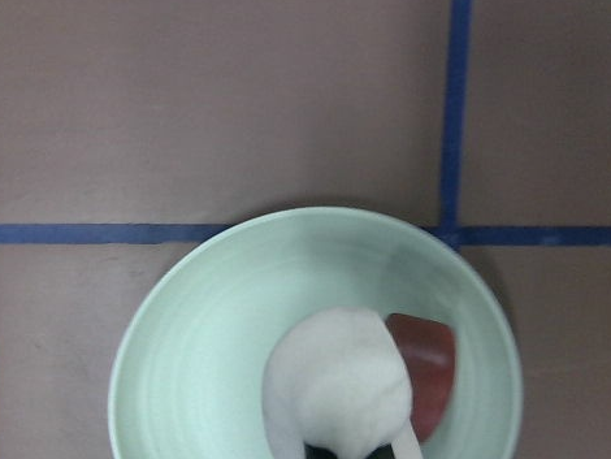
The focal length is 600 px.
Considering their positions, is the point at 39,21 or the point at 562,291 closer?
the point at 39,21

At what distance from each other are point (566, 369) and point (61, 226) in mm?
269

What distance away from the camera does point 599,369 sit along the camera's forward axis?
12.43 inches

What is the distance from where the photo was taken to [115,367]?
0.912ft

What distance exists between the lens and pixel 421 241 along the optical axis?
28.0 cm

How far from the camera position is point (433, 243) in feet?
0.915

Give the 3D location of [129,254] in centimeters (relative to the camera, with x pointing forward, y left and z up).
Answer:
(30.2, 8.9, -1.2)

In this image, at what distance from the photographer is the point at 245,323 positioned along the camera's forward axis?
0.302 metres

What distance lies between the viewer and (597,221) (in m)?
0.307

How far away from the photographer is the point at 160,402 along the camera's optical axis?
298 mm

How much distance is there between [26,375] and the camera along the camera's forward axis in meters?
0.308

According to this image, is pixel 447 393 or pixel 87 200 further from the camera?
pixel 87 200

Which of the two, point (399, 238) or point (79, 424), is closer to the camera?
point (399, 238)

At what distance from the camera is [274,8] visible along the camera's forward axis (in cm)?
29.0

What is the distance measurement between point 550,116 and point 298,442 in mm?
219

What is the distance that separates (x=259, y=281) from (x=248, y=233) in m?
0.033

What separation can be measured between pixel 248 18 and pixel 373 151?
87 mm

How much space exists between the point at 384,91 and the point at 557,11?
0.090 m

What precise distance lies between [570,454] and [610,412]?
1.21 inches

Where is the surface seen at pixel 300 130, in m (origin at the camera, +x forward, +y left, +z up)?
(0.298, 0.002, 0.048)

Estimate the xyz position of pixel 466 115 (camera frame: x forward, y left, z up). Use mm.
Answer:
(299, -79, 56)
